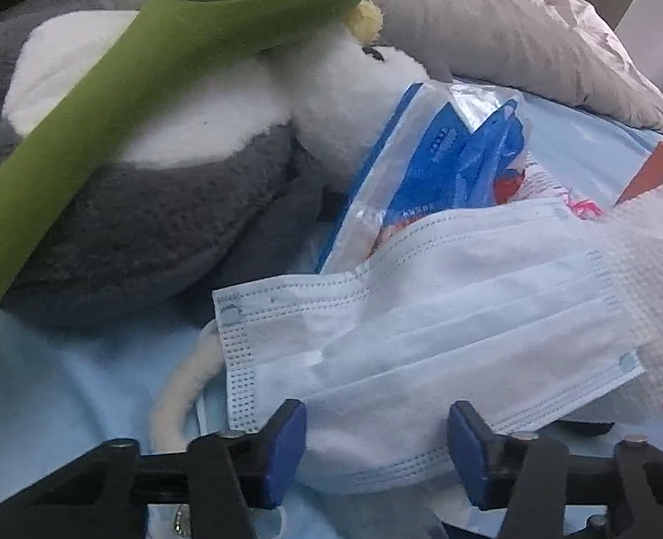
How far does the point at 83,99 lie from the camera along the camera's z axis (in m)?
0.149

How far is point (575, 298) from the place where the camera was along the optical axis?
0.189 metres

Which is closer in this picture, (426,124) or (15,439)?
(15,439)

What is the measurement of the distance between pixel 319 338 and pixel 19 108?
0.156 m

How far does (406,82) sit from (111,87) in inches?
5.85

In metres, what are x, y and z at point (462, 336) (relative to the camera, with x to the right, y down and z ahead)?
(0.047, 0.024, 0.175)

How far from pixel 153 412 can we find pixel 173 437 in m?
0.014

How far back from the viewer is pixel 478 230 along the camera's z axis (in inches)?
7.74

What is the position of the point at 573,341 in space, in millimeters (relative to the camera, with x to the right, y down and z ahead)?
(96, 28, 182)

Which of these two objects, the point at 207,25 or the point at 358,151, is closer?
the point at 207,25

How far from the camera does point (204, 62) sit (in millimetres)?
183

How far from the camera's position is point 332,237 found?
0.744 ft

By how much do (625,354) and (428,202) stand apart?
0.375 feet

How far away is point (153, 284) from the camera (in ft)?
0.593

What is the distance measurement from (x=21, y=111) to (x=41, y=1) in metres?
0.254

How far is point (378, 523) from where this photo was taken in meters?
0.175

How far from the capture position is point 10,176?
0.129 metres

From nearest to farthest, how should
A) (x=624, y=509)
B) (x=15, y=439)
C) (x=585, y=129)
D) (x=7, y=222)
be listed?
(x=624, y=509) → (x=7, y=222) → (x=15, y=439) → (x=585, y=129)

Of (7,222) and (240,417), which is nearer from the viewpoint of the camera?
(7,222)

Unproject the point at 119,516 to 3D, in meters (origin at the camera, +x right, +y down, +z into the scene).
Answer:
(-0.034, 0.038, 0.067)

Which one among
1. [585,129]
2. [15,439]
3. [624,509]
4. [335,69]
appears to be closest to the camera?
[624,509]

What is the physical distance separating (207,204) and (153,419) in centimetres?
8.3

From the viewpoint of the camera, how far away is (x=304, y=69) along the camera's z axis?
0.736 ft
